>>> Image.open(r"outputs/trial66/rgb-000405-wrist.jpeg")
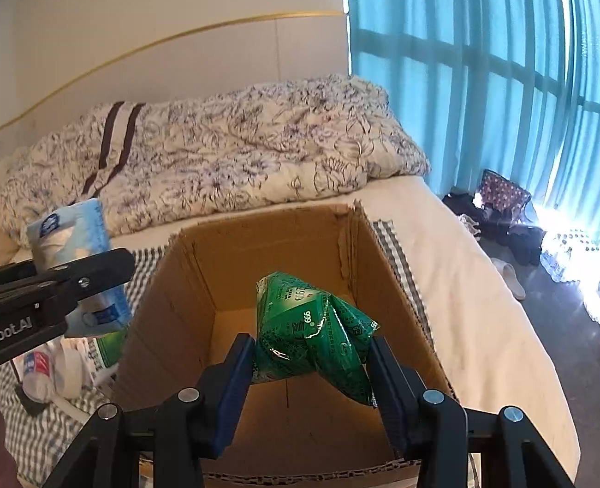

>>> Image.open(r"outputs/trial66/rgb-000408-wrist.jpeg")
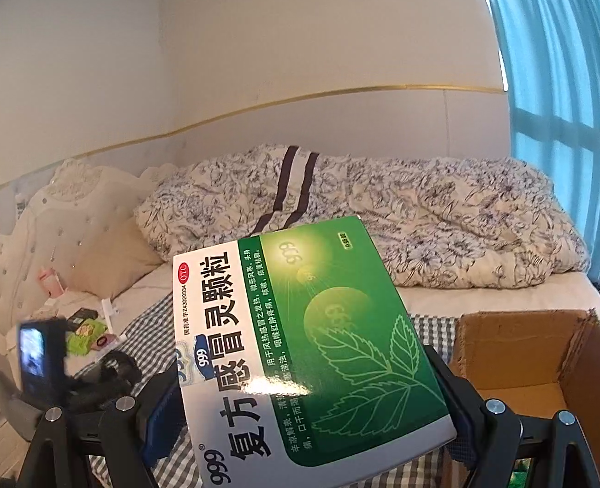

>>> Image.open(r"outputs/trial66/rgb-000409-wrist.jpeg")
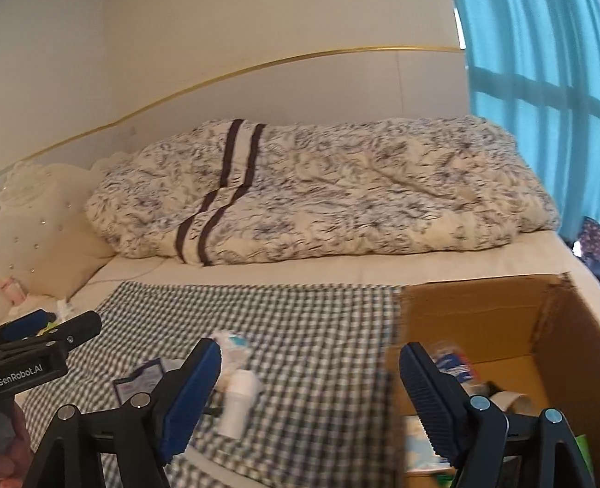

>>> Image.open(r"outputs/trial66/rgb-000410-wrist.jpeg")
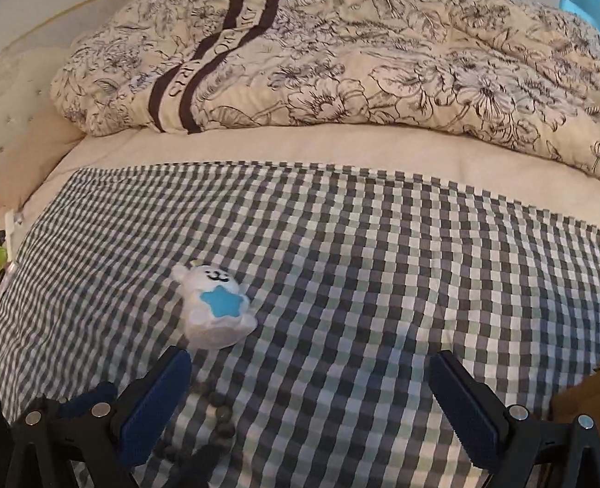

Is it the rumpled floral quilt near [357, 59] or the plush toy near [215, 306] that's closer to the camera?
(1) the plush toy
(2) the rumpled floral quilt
(1) the plush toy
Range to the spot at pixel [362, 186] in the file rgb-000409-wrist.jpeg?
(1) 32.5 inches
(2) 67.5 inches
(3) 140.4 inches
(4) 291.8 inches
(1) 32.5 inches
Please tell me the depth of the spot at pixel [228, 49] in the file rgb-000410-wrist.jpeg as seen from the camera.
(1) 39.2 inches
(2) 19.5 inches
(2) 19.5 inches
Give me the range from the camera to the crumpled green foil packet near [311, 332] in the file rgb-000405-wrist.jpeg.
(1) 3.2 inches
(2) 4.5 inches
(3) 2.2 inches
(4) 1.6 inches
(2) 4.5 inches
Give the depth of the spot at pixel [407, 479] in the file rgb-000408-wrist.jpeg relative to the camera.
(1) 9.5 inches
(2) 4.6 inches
(1) 9.5 inches
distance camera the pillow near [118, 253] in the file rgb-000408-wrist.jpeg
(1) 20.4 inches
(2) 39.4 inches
(2) 39.4 inches
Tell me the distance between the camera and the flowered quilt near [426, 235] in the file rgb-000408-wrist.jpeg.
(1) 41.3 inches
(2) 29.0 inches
(2) 29.0 inches
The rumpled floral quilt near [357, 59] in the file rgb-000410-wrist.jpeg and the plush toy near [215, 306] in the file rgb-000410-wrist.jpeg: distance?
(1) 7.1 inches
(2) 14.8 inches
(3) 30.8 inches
(2) 14.8 inches
